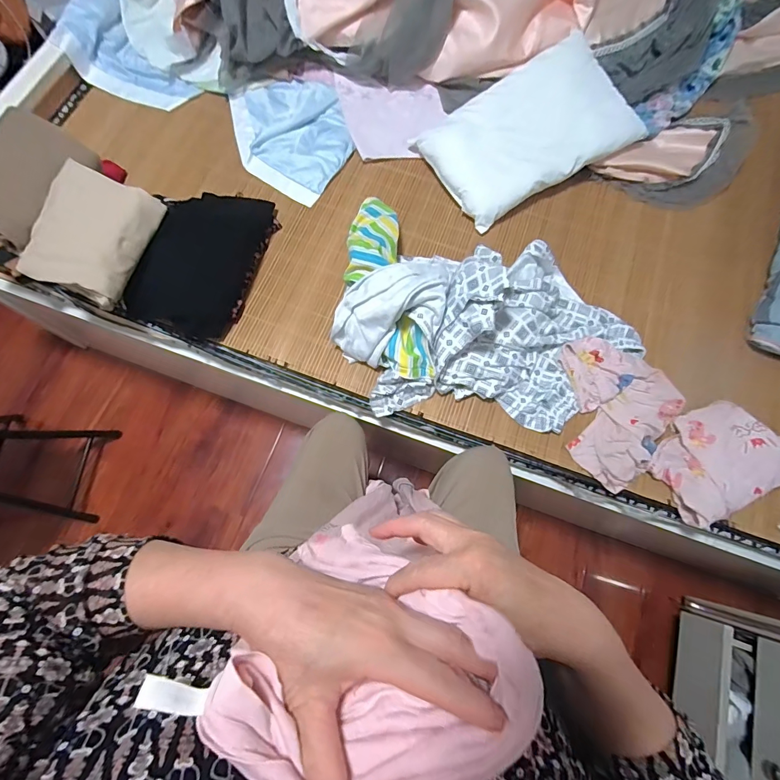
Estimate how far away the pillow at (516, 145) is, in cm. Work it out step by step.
Opposite edges: (449, 193), (613, 84)
Real size ≈ 40.9 cm
Size in pixels = sqrt((613 - 449)^2 + (193 - 84)^2) = 197 px
Focal length ≈ 400 px
Depth = focal length * real size / size in pixels = 400 * 40.9 / 197 = 83.0 cm
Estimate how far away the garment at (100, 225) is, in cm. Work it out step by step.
Opposite edges: (119, 182), (71, 291)
Real size ≈ 19.9 cm
Size in pixels = sqrt((119 - 71)^2 + (291 - 182)^2) = 119 px
Depth = focal length * real size / size in pixels = 400 * 19.9 / 119 = 66.9 cm
